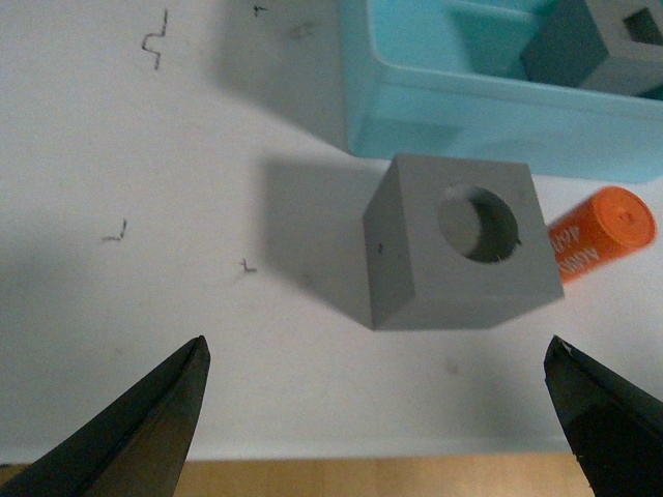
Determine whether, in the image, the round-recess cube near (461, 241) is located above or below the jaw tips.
above
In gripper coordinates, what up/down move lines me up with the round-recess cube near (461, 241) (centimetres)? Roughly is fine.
down 5 cm
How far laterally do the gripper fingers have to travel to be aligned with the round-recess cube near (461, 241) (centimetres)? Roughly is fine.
right 7 cm
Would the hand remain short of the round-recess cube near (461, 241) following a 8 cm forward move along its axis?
yes
